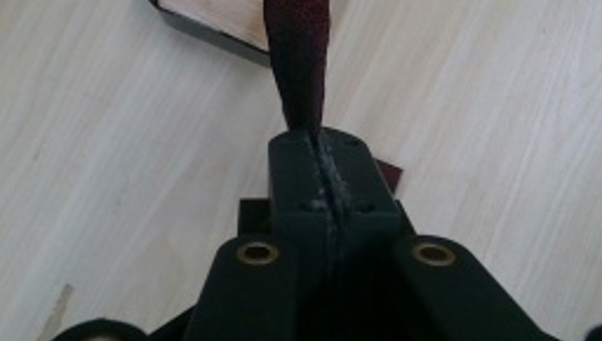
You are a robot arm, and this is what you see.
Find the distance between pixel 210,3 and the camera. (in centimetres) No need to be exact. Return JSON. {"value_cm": 30}
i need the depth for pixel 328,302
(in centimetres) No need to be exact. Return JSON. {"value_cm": 9}
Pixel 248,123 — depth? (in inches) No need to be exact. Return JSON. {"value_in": 12}
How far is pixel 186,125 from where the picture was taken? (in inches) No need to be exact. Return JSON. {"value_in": 12}
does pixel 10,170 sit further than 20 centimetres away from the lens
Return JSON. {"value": true}
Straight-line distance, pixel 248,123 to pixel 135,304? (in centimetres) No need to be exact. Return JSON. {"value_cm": 12}
